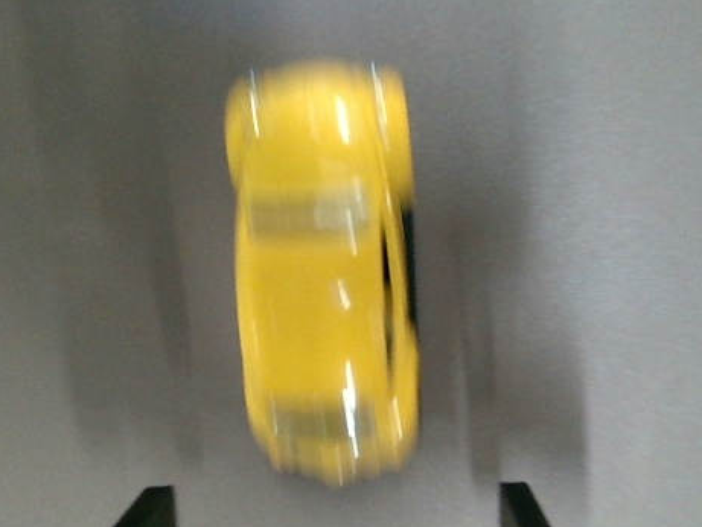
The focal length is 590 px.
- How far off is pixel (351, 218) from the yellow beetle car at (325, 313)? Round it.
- 2 cm
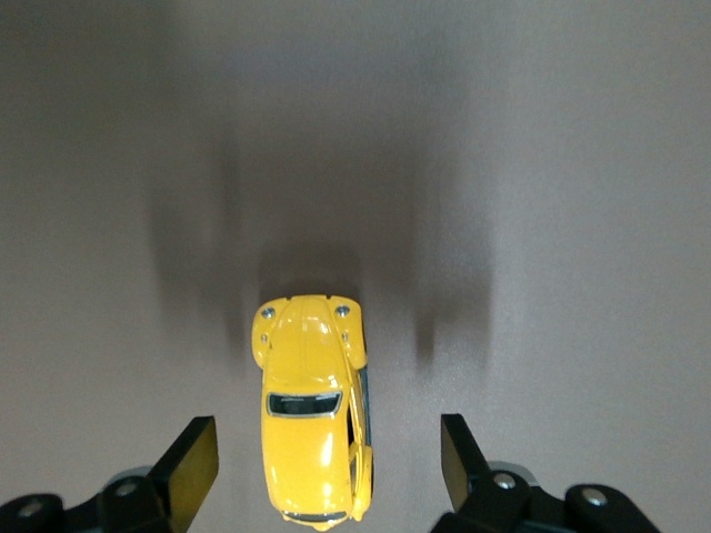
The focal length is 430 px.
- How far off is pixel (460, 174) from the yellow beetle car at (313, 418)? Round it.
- 11 cm
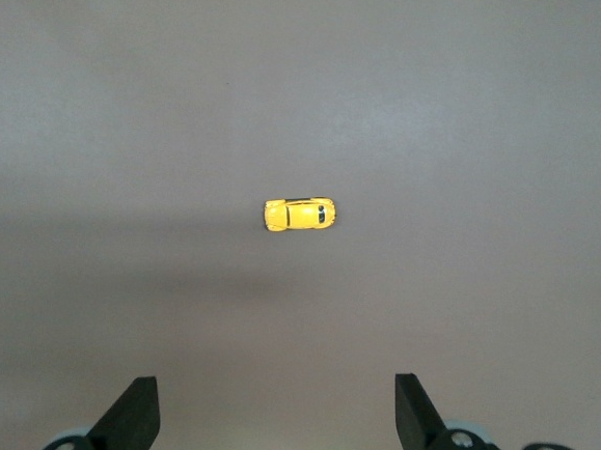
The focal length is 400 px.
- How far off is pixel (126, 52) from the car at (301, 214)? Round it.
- 35 cm
